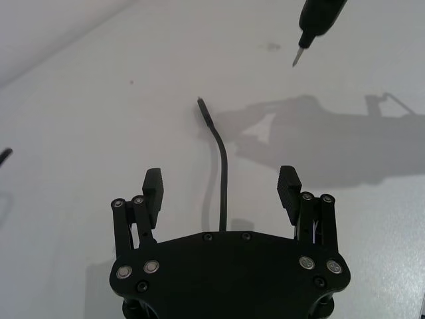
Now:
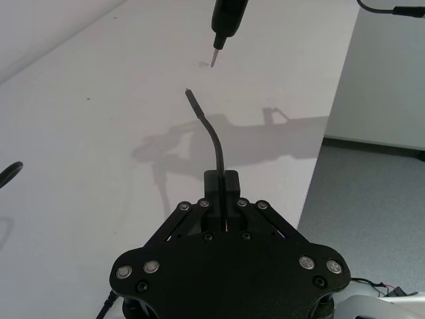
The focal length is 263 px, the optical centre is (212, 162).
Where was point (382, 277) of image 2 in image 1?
out of view
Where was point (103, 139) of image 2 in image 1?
[144, 134]
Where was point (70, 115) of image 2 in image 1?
[110, 101]
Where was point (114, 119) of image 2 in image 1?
[159, 109]
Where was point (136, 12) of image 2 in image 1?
out of view
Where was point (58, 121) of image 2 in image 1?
[96, 107]
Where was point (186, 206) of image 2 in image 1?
on the gripper
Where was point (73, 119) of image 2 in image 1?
[112, 106]
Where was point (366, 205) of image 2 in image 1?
out of view
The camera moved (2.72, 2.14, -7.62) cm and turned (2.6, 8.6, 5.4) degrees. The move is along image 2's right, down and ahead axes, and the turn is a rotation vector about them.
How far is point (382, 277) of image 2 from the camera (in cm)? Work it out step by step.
In image 1: out of view, so can't triangulate
Depth: about 89.1 cm
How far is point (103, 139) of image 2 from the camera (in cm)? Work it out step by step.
In image 1: (144, 134)
Lens distortion: small
With the camera's turn undone = (144, 134) rotated by (-2.6, -8.6, -5.4) degrees = (98, 154)
Disparity in y = 154 - 139 = 15 px
Pixels from centre = 154 - 162 = -8 px
Depth = (focal length * move down - pixels from centre * move ahead) / disparity = (263 * 2.14 - (-8) * (-7.62)) / 15 = (562.82 - 60.96) / 15 = 501.86 / 15 = 33.5 cm
